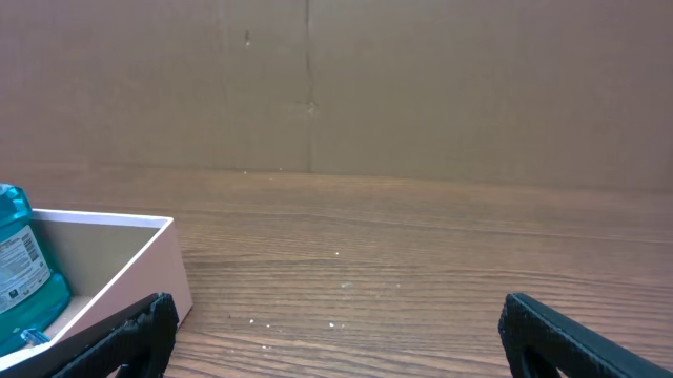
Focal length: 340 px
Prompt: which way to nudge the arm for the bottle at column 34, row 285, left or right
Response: I'd say left.

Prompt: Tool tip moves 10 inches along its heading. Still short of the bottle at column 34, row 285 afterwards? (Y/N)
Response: N

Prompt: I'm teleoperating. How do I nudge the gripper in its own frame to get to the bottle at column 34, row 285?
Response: Move the gripper 10.3 inches left, 5.0 inches down and 6.2 inches forward.

